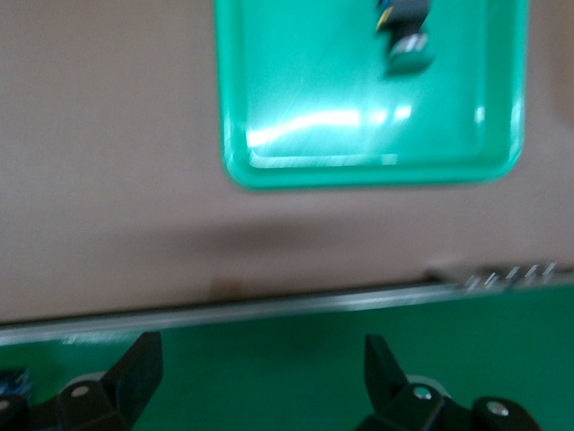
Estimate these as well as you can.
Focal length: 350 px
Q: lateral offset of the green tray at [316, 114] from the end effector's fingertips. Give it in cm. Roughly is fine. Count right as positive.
4
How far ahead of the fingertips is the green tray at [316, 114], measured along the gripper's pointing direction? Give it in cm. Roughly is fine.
16
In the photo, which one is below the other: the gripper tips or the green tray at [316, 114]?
the gripper tips
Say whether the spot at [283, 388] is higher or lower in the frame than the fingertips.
lower
